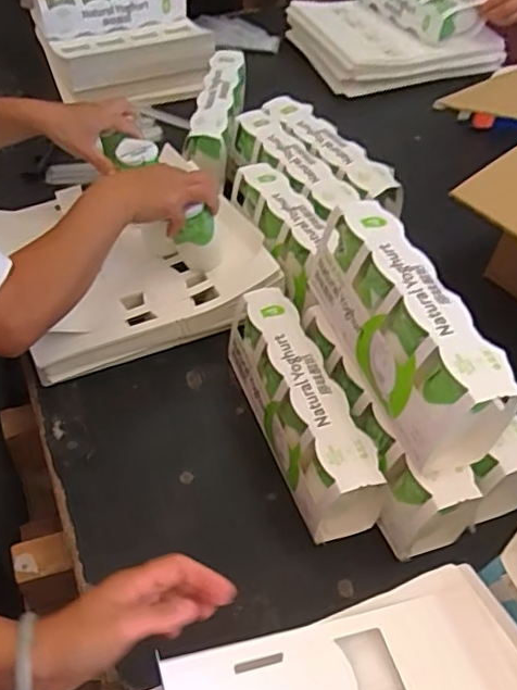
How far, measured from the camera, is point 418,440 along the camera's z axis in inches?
22.11

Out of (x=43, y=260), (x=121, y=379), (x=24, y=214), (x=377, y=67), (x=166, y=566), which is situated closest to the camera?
(x=166, y=566)

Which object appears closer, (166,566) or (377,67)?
(166,566)

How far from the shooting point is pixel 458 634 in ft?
1.543

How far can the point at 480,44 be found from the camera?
1308mm

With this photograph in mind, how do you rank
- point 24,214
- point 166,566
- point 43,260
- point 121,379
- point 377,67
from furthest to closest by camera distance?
point 377,67 → point 24,214 → point 121,379 → point 43,260 → point 166,566

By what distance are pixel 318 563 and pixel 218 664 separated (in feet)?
0.688

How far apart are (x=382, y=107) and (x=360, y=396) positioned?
0.748m

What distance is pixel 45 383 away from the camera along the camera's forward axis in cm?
72.4

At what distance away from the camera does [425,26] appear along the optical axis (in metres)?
1.293

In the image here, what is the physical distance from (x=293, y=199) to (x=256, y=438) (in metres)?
0.329

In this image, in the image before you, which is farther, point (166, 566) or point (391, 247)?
point (391, 247)

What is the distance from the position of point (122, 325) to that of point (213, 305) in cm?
11.3

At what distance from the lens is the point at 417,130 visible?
116.7 centimetres

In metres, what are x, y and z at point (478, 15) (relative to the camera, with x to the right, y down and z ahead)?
(0.361, -0.539, 1.279)

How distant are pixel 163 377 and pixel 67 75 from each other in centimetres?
65.7

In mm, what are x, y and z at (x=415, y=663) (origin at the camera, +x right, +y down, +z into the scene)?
(117, 243, 454)

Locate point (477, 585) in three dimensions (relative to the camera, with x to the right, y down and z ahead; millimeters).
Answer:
(176, 201, 512)

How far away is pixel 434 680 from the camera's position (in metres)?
0.449

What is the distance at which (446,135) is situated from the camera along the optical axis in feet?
3.780

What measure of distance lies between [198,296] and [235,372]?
10.7cm

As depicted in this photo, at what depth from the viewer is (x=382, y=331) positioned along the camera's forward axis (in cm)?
61.8
